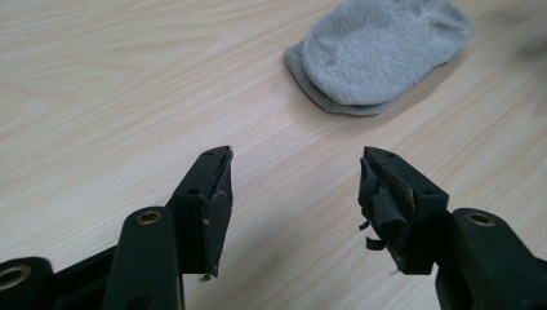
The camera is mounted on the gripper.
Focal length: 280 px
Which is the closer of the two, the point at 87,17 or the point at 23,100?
From the camera's viewpoint, the closer of the point at 87,17 and the point at 23,100 is the point at 23,100.
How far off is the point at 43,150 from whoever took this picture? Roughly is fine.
The point at 43,150 sits 135 millimetres from the camera.
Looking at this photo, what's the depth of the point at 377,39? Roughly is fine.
Looking through the camera, the point at 377,39 is about 196 millimetres away.
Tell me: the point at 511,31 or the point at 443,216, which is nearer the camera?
Weighing the point at 511,31 against the point at 443,216 for camera distance, the nearer is the point at 443,216.
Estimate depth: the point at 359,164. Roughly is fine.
The camera's distance to the point at 359,164 comes out to 155 millimetres.
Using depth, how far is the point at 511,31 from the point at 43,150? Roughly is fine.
The 3D distance between the point at 511,31 and the point at 43,150 comes to 363 millimetres.
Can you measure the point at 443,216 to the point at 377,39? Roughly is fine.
The Euclidean distance from the point at 443,216 to the point at 377,39 measures 163 millimetres.
